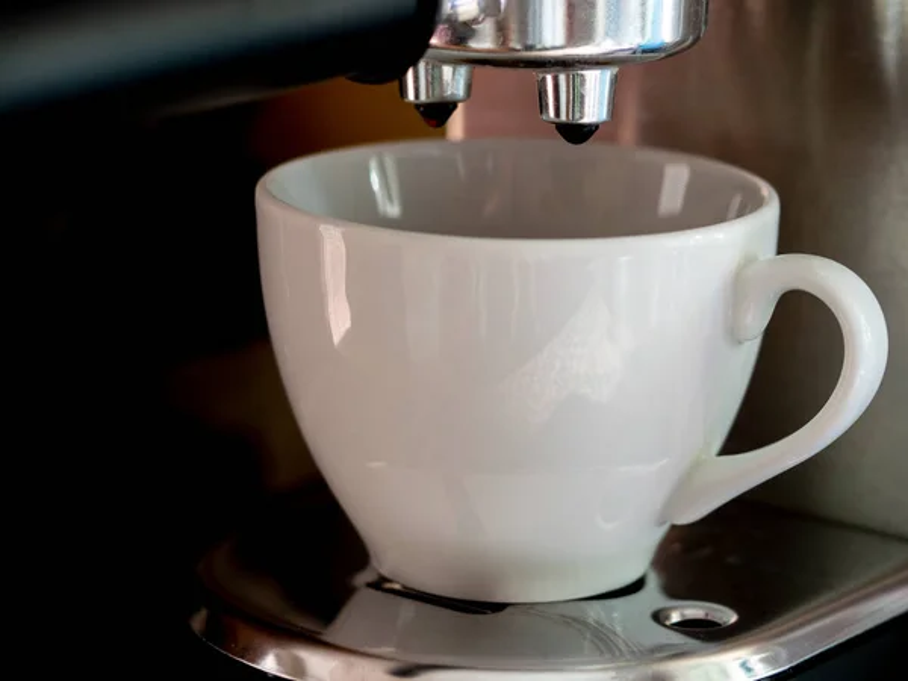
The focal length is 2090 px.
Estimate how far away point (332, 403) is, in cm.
33.7
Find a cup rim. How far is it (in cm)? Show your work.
Position in the image: (524, 242)
Edge pixels: (256, 188), (778, 206)
Apparent span = sqrt((778 - 256)^2 + (206 - 188)^2) = 522 px
Real span ≈ 8.5 cm
Distance from the camera = focal length * real span / apparent span = 2090 * 8.5 / 522 = 34.0 cm
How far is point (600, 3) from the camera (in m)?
0.304
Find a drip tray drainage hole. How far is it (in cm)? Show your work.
Position in the image: (695, 616)
Edge pixels: (654, 618), (736, 616)
Apparent span = sqrt((736 - 654)^2 + (618 - 616)^2) = 82 px
Real span ≈ 1.3 cm
Distance from the camera = focal length * real span / apparent span = 2090 * 1.3 / 82 = 33.1 cm
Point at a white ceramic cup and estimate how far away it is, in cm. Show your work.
Position in the image: (533, 348)
Edge pixels: (270, 330), (883, 371)
Apparent span = sqrt((883 - 270)^2 + (371 - 330)^2) = 614 px
Real span ≈ 9.7 cm
Distance from the camera = focal length * real span / apparent span = 2090 * 9.7 / 614 = 33.0 cm
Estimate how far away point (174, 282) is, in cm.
37.9
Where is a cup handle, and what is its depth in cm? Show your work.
Position in the image: (836, 409)
Edge pixels: (693, 521), (848, 270)
Apparent span = sqrt((848 - 693)^2 + (521 - 270)^2) = 295 px
Real span ≈ 4.6 cm
Distance from the camera = focal length * real span / apparent span = 2090 * 4.6 / 295 = 32.6 cm
